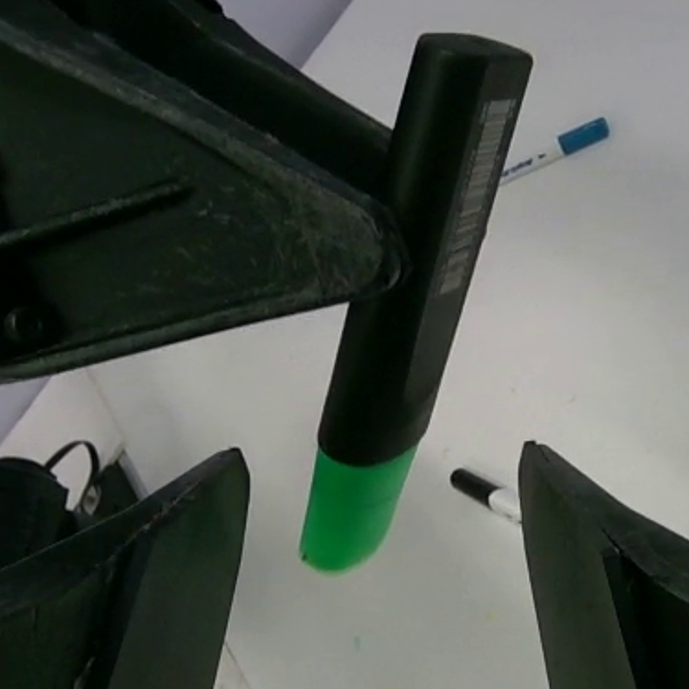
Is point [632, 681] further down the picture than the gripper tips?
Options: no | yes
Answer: yes
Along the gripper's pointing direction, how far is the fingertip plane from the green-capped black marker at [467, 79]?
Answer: 14 mm.
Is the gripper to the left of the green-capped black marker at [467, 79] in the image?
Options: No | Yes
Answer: Yes
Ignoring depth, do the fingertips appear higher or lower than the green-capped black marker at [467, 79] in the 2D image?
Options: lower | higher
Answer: lower
